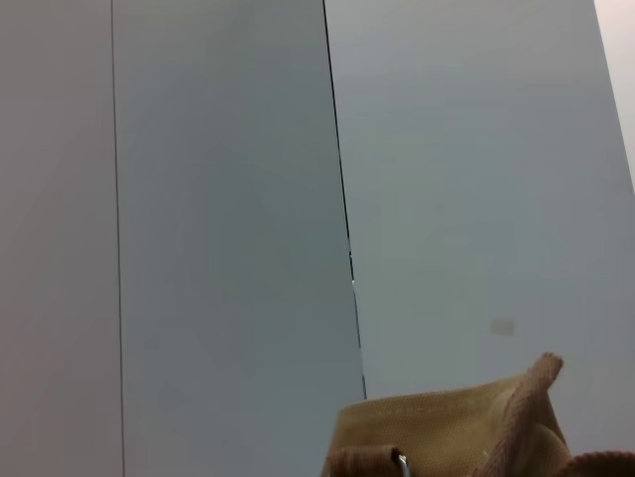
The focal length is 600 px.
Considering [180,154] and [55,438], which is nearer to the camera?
[55,438]

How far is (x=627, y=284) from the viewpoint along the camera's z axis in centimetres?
92.8

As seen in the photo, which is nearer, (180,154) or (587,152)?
(180,154)

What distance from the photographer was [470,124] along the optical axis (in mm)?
931

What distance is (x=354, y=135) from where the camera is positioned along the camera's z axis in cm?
91.0

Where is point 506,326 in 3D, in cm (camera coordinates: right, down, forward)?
(29.3, 12.8, 91.2)

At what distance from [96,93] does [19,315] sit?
20.9cm

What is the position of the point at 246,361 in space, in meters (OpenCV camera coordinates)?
(-0.066, 0.124, 0.623)

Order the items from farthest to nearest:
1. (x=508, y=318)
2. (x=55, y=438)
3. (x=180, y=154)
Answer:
(x=508, y=318), (x=180, y=154), (x=55, y=438)

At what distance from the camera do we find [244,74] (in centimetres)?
71.2

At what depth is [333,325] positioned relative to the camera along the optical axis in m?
0.737

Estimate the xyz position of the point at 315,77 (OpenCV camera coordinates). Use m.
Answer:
(0.006, -0.220, 0.813)

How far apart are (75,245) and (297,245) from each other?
0.918 ft

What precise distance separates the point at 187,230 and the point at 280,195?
15.2cm

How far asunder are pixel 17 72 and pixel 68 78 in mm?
47

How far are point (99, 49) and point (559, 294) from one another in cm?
72.5

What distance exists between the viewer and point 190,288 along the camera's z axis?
1.939ft

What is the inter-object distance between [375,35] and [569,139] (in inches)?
13.41

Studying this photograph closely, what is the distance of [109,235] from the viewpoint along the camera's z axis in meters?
0.534

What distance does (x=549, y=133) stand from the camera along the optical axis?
37.19 inches

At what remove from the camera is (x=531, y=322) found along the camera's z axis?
3.008 ft

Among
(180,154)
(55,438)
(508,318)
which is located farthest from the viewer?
(508,318)

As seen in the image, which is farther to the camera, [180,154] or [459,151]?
[459,151]
